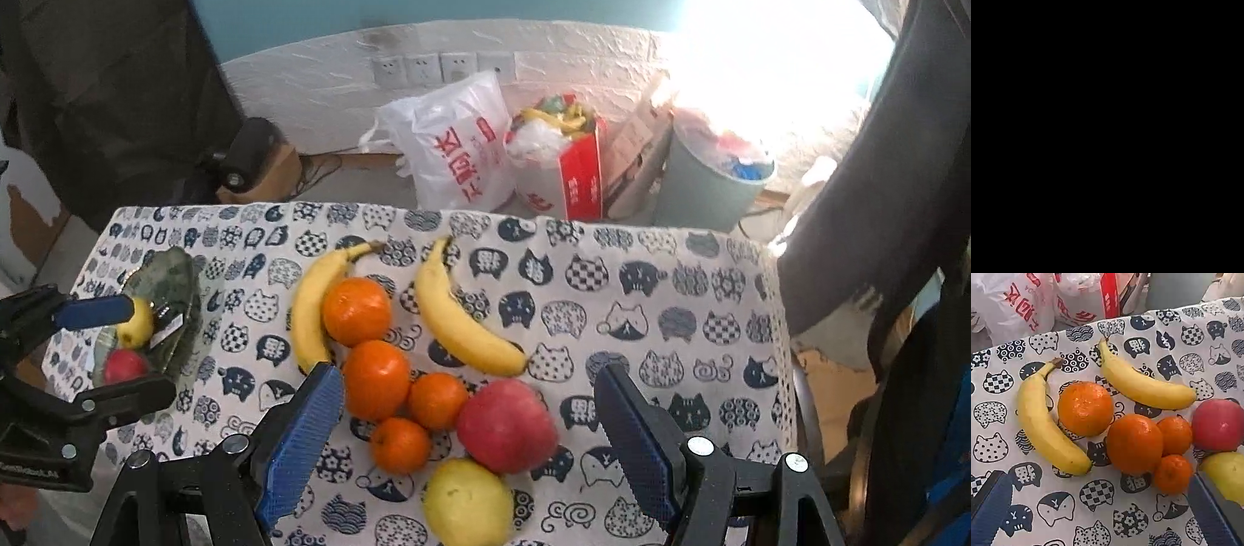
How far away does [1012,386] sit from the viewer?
1.084 ft

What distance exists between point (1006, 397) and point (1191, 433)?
9.25 inches

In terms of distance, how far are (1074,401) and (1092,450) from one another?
6.8 cm

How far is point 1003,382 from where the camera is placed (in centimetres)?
32.9

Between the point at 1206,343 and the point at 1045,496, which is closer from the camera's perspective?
the point at 1045,496

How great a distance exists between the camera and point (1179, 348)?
0.39 meters

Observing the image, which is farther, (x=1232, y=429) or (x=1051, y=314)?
(x=1051, y=314)

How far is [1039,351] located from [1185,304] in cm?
67.4

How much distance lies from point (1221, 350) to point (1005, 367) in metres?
0.34

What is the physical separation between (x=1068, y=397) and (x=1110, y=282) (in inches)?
20.87

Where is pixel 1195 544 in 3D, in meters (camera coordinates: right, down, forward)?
(0.103, 0.157, 0.264)

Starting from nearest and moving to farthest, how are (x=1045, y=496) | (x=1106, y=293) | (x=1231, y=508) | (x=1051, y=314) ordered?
(x=1231, y=508) < (x=1045, y=496) < (x=1106, y=293) < (x=1051, y=314)

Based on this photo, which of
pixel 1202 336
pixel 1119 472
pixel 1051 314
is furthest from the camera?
pixel 1051 314

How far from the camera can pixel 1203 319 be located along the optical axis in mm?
400

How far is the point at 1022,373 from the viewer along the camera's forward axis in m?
0.34

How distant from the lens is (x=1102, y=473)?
30.3 centimetres

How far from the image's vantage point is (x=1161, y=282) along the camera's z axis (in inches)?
30.79

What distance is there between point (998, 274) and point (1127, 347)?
19.03 inches

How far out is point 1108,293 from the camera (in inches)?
27.42

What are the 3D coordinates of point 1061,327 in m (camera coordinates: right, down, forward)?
(-0.158, -0.283, 0.861)

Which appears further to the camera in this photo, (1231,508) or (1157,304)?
(1157,304)

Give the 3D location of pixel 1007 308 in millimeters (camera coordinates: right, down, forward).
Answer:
(-273, -277, 643)

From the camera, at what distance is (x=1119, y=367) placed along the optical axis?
1.112 feet
